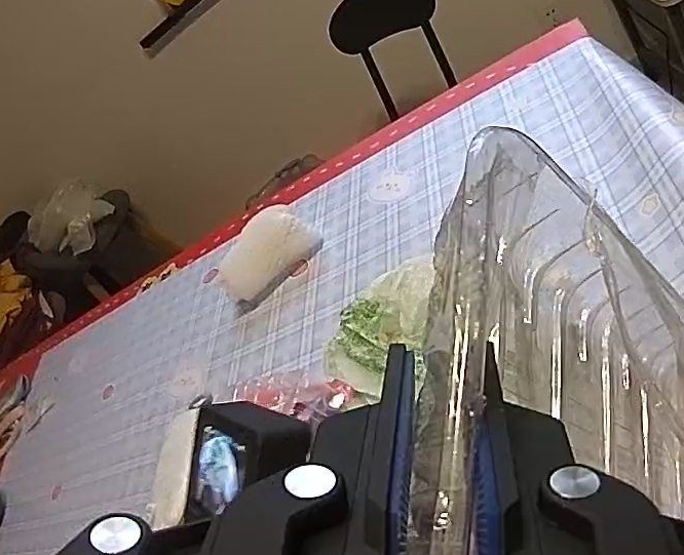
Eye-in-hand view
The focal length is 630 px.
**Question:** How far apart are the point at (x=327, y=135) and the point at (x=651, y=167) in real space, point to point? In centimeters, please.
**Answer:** 127.1 cm.

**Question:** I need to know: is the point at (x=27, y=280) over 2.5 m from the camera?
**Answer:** No.

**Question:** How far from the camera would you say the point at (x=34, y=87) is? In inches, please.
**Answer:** 59.0 in.

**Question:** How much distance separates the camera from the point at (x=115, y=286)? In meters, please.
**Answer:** 1.655 m.

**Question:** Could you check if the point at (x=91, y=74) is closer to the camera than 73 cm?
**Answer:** No.

